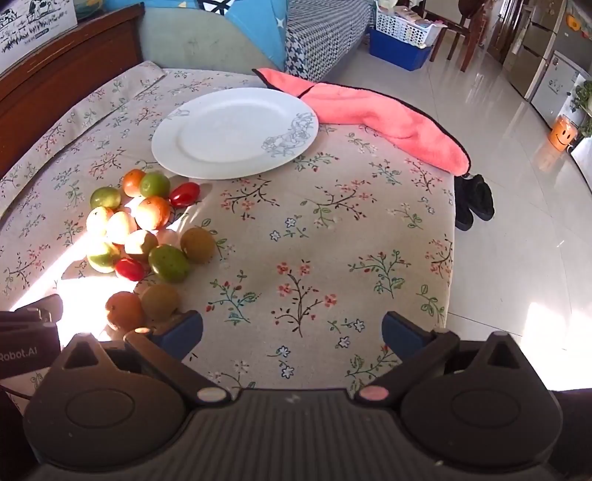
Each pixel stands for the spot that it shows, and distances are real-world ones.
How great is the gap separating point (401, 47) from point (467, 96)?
52.8 centimetres

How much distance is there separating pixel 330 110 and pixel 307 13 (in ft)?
2.32

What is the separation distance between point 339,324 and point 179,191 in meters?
0.18

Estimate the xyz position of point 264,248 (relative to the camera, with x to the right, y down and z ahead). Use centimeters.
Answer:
(-2.3, -0.1, 23.3)

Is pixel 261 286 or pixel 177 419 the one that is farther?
pixel 261 286

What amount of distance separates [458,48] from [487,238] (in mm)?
2434

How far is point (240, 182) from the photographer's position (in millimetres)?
267

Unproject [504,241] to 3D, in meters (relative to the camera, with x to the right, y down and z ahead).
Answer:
(0.689, -0.024, 0.697)

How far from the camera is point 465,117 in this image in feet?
3.66

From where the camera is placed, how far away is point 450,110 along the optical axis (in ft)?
3.70

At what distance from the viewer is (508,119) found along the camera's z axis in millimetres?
1271

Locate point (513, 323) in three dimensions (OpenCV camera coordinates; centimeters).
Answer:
(61.0, 20.6, 55.3)

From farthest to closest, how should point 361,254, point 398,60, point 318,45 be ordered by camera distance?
1. point 398,60
2. point 318,45
3. point 361,254

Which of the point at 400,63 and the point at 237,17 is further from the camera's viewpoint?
the point at 400,63

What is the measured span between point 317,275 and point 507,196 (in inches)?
40.86

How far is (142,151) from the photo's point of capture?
29.6cm

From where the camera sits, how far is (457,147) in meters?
0.28

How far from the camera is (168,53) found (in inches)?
16.58

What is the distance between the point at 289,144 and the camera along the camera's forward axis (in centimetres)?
28.8

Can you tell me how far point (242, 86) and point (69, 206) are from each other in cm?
33.2

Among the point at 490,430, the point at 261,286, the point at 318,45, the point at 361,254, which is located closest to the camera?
the point at 490,430

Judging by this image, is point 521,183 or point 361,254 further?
point 521,183

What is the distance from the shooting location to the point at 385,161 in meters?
0.31
